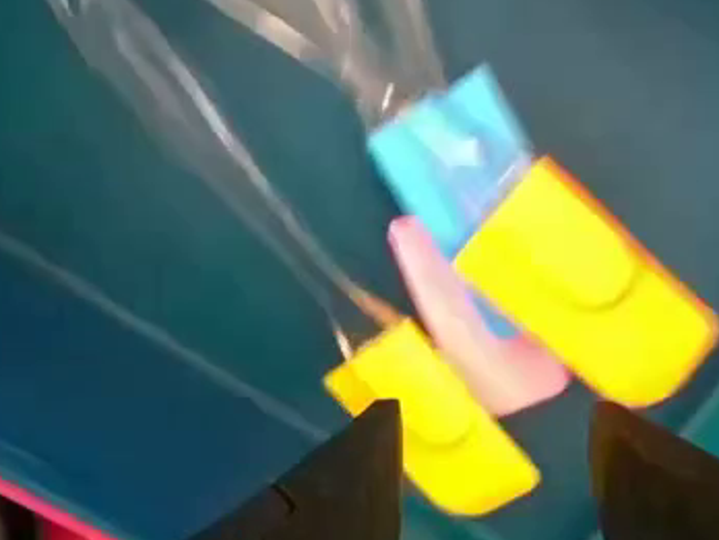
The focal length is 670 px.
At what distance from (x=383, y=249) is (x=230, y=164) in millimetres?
42

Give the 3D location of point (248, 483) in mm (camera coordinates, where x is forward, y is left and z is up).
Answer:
(151, 24, -48)

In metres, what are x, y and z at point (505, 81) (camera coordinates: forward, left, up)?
(0.163, -0.036, 0.046)

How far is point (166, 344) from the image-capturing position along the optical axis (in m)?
0.177

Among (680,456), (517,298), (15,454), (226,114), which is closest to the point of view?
(680,456)

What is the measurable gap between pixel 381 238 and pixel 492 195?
3.4cm

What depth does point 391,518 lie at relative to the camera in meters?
0.089

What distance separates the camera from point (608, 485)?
0.300ft

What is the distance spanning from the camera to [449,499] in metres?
0.169

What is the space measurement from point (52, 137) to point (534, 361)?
5.05 inches

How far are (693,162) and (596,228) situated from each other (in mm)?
45

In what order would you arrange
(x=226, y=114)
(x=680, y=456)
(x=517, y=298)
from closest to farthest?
(x=680, y=456), (x=517, y=298), (x=226, y=114)

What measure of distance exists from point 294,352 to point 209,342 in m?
0.022

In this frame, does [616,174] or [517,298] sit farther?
[616,174]

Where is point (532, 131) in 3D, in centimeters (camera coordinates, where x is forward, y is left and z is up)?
(16.5, -4.3, 3.4)

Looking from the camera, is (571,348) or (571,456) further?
(571,456)

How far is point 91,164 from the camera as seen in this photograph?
0.170m

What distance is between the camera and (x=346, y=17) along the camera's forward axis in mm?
160

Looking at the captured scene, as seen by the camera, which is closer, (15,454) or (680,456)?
(680,456)

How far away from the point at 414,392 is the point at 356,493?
94 mm

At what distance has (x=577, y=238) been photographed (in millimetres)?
144

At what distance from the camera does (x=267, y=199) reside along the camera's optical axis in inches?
6.72

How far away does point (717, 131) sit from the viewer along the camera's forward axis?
0.164 meters
